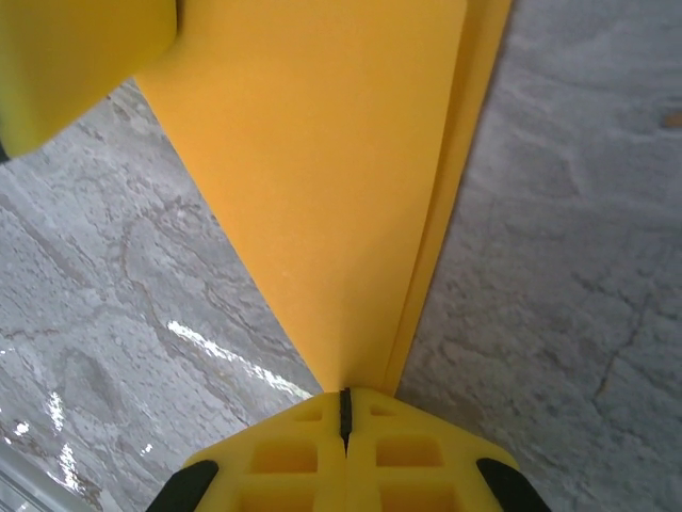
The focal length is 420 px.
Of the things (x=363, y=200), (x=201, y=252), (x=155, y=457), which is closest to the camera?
(x=363, y=200)

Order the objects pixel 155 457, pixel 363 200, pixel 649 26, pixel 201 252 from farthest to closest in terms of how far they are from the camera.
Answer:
pixel 155 457
pixel 201 252
pixel 363 200
pixel 649 26

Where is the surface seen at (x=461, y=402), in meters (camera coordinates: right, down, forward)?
(0.024, 0.029, 0.083)

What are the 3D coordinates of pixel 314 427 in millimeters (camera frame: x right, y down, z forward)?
(-5, 30, 74)

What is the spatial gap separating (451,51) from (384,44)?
1.1 cm

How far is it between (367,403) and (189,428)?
0.071m

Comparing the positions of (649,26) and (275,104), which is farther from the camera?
(275,104)

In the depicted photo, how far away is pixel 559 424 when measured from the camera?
0.076m

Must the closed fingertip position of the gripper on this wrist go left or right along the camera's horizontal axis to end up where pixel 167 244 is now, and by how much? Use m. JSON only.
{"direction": "left", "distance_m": 0.045}

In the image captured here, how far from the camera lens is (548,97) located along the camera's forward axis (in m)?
0.060

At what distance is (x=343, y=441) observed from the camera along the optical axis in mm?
70

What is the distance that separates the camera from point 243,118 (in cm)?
8.1

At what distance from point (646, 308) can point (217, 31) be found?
88 millimetres

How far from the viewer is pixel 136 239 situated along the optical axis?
108 mm

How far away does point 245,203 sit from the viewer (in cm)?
8.8

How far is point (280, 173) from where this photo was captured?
8.1 centimetres

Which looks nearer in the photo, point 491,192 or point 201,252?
point 491,192

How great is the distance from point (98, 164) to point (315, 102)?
0.214 feet

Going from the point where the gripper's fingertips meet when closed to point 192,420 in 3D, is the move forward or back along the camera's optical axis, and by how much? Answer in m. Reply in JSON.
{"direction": "forward", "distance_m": 0.031}

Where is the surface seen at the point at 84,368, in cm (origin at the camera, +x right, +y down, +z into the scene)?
(-8.8, 3.8, 14.1)

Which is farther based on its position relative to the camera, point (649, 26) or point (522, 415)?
point (522, 415)

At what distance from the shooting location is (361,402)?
0.084 m

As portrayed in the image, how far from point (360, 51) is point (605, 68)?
0.117 feet

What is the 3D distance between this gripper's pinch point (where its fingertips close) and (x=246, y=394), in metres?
0.031

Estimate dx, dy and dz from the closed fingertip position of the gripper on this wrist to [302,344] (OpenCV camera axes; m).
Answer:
(-0.010, -0.016, 0.001)

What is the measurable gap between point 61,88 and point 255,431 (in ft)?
0.207

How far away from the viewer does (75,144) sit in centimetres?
10.6
